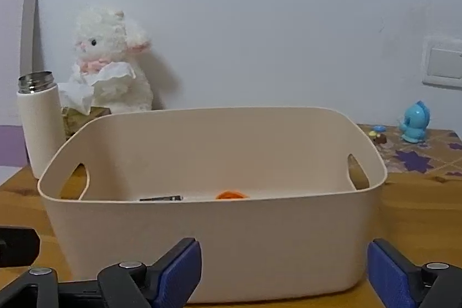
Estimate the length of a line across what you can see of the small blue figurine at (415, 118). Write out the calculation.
Real size ≈ 7.5 cm
Edge pixels: (409, 142), (420, 100)
Apparent size = √((420 − 409)² + (142 − 100)²) = 43 px
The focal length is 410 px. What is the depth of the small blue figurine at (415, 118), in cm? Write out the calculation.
Depth = focal length × real size / apparent size = 410 × 7.5 / 43 = 71.5 cm
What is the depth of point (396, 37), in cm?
70.1
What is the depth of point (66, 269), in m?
0.36
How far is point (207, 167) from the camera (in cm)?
48.3
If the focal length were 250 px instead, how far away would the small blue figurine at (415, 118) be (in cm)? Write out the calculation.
Depth = focal length × real size / apparent size = 250 × 7.5 / 43 = 43.6 cm
